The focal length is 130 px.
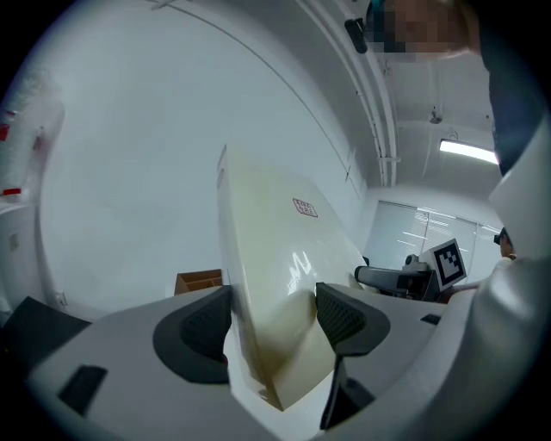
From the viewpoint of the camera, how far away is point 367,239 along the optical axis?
2.297 metres

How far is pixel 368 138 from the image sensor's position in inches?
69.40

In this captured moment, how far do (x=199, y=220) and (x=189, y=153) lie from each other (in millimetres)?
334

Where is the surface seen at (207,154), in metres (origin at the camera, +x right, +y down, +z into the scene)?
(-0.339, -0.328, 0.564)

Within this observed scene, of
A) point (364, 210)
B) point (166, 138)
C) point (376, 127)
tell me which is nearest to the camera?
point (166, 138)

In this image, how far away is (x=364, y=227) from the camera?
2366 millimetres

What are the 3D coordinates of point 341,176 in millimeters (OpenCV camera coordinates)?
(845, -577, 1537)

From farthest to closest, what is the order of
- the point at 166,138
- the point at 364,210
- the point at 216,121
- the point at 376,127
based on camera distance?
the point at 364,210 > the point at 376,127 > the point at 216,121 > the point at 166,138

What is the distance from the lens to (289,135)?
86.3 centimetres

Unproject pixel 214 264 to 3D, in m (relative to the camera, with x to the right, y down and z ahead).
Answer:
(-0.365, 0.264, 0.712)

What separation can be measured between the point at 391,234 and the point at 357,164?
58.27 inches

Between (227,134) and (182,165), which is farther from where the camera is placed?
(227,134)

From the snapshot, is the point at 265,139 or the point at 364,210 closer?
the point at 265,139

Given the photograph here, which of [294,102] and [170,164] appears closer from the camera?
[170,164]

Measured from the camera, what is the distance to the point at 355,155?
1765 mm

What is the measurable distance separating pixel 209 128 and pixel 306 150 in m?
0.780

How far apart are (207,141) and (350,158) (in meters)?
1.898

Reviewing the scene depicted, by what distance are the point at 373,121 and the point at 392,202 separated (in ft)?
5.639

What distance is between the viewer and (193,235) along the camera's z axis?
605mm

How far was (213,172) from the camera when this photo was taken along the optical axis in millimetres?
605

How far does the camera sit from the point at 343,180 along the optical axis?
1.611m

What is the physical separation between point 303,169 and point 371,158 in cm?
219.9

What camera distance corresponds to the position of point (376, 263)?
6.938 ft
